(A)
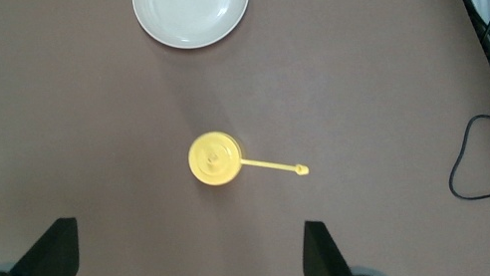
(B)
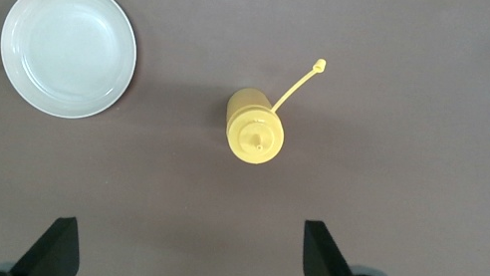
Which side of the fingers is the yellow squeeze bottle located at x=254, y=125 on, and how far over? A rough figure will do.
Roughly 5 cm to the right for the yellow squeeze bottle located at x=254, y=125.

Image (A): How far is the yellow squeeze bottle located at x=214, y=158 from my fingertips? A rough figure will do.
29 cm in a straight line.

